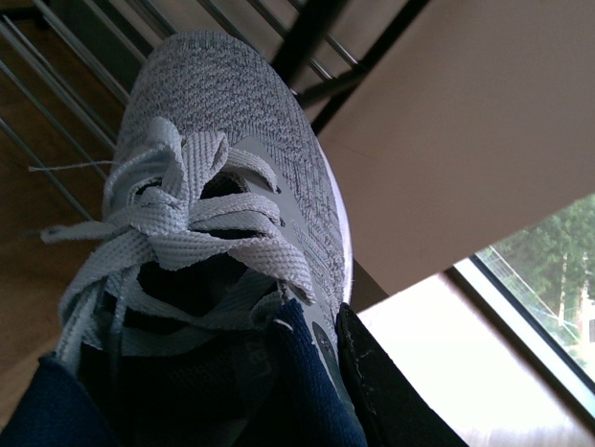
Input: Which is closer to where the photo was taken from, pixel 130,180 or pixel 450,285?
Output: pixel 130,180
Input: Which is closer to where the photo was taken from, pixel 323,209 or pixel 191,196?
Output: pixel 191,196
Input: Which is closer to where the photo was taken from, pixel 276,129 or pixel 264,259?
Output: pixel 264,259
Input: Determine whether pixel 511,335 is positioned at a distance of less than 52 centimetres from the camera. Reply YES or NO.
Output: NO
